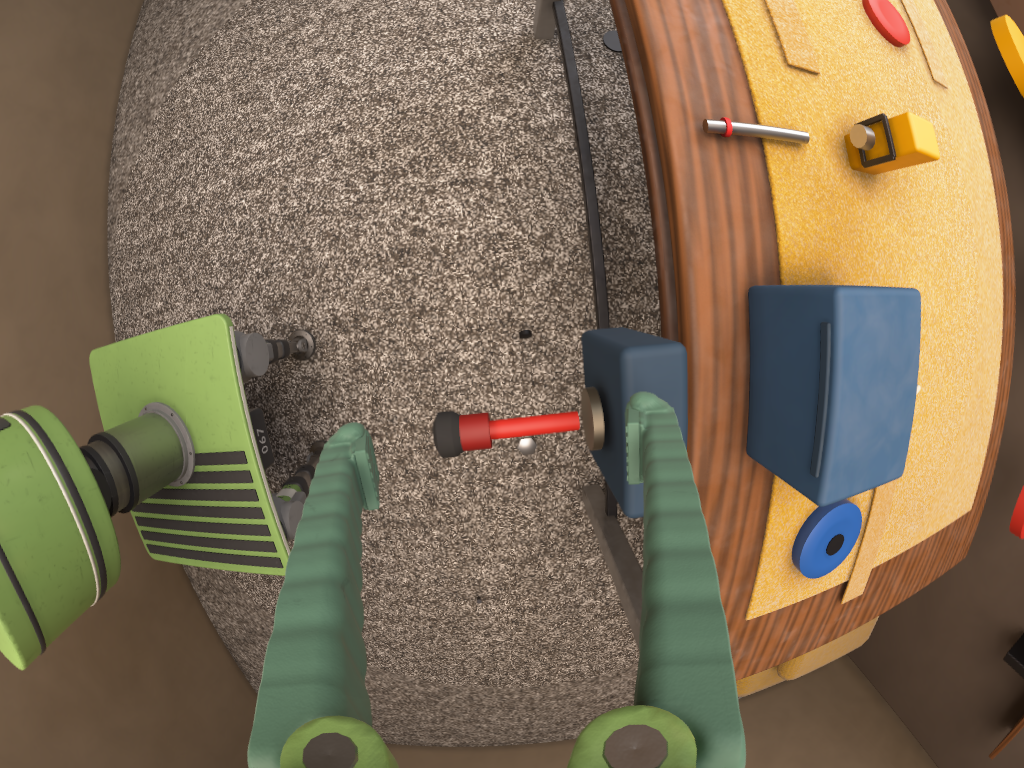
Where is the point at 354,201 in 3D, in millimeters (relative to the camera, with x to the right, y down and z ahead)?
(-466, -540, 1091)

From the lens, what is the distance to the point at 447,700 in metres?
1.51

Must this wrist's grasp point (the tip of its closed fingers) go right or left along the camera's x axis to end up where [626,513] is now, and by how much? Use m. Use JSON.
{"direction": "right", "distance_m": 0.092}

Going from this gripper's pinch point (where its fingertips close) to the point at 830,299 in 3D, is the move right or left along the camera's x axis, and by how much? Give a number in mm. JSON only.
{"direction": "right", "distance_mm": 269}

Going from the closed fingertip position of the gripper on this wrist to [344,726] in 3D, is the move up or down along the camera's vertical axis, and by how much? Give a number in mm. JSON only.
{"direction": "down", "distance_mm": 22}

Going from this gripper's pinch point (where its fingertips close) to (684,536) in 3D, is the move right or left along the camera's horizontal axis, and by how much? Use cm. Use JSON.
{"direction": "right", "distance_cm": 5.3}

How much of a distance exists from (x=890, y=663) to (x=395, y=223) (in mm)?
2991

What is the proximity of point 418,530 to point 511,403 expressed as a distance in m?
0.54

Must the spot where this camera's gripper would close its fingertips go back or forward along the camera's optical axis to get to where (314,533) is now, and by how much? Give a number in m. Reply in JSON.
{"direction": "back", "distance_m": 0.114}

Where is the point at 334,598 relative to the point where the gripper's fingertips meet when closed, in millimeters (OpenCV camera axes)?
(-37, 21, -144)

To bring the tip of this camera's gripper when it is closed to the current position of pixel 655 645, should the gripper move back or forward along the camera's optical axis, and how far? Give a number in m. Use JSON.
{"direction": "back", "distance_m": 0.166}

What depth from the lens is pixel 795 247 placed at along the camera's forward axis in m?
0.39

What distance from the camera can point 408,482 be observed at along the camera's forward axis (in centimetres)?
127.3

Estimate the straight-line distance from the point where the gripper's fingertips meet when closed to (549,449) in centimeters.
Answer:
104.9

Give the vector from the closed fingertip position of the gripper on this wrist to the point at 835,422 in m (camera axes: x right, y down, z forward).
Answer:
(0.283, 0.000, 0.048)

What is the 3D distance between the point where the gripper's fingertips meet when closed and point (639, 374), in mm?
105

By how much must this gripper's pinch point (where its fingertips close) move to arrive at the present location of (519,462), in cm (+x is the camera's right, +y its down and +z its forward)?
(3.0, 20.9, 103.5)

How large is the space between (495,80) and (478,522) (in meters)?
1.40

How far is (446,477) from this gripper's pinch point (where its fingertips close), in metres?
1.09

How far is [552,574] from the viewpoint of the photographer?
4.458ft
